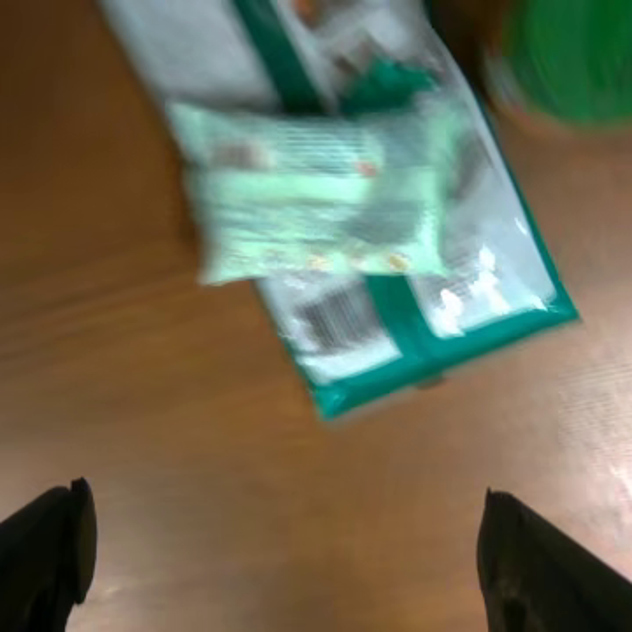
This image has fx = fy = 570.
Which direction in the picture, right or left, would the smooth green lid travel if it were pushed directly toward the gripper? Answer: left
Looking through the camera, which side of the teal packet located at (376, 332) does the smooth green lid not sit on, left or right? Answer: left
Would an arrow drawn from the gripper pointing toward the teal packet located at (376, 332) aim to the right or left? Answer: right
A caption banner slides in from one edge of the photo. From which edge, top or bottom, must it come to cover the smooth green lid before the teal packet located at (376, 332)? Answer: top
